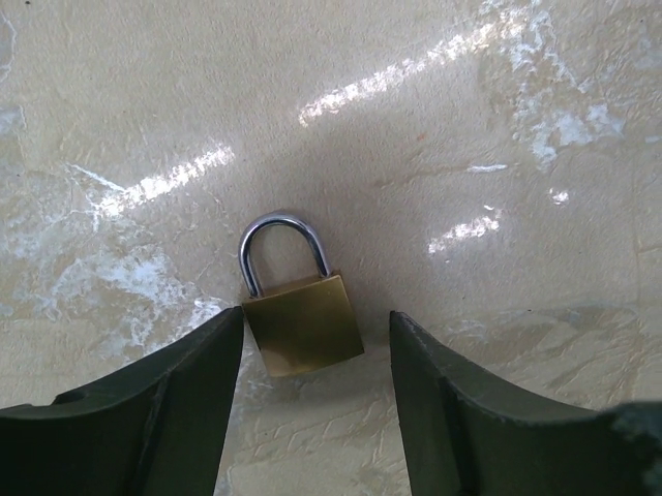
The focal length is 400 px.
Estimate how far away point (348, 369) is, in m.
0.158
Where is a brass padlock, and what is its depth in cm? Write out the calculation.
Pixel: (302, 320)
Edges: (264, 216), (318, 368)
Span in pixels = √((318 − 264)² + (368 − 216)²) = 161 px
Real span ≈ 5.7 cm
Distance from the camera = focal length × real span / span in pixels = 400 × 5.7 / 161 = 14.2 cm
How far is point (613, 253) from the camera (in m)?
0.142
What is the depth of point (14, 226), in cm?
14.9
